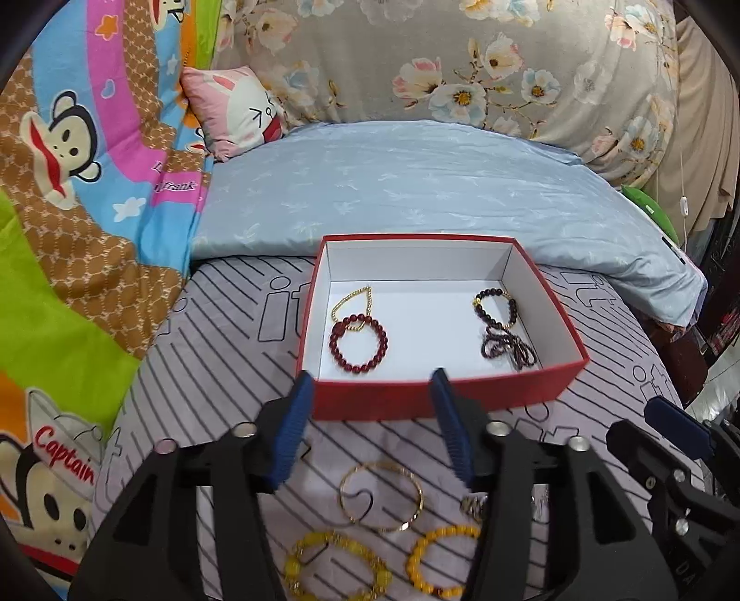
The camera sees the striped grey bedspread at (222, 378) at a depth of 240 mm.
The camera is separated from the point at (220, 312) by 305 mm.
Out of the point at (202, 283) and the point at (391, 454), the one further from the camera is the point at (202, 283).
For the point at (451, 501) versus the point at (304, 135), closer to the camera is the point at (451, 501).
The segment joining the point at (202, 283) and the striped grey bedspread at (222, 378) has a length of 169 mm.
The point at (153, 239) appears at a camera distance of 340 mm.
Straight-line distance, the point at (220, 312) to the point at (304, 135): 755 mm.
